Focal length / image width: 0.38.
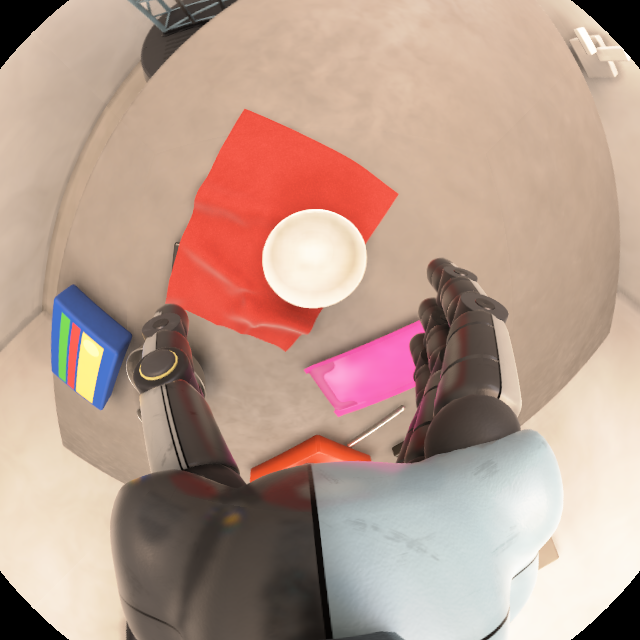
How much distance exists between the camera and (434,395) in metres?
0.09

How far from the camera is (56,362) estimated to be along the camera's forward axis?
284 millimetres

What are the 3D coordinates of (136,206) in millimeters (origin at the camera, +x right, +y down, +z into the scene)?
(-246, -152, 239)

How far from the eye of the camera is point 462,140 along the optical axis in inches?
9.09

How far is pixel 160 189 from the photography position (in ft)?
0.77

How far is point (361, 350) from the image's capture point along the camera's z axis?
392 mm

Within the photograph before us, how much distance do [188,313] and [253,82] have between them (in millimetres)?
329

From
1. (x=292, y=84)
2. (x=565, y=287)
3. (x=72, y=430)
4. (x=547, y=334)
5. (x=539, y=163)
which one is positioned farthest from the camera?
(x=72, y=430)

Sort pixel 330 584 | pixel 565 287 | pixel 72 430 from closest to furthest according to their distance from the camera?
1. pixel 330 584
2. pixel 565 287
3. pixel 72 430

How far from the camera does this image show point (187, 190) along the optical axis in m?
0.24

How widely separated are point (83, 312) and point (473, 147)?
25.28 inches

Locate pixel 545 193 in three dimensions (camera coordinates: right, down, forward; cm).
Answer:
(40.7, -22.8, 26.5)

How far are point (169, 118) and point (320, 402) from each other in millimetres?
526

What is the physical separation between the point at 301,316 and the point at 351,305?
0.07 m

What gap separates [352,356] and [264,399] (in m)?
0.19

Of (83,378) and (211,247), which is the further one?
(83,378)

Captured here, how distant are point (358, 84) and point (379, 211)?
0.17m

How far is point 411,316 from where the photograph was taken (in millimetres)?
374

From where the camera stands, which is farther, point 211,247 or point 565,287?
point 565,287

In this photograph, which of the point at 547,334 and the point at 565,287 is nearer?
the point at 565,287

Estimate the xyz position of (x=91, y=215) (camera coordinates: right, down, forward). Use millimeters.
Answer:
(-340, -155, 227)

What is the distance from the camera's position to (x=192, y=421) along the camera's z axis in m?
0.07

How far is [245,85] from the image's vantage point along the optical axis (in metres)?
0.18
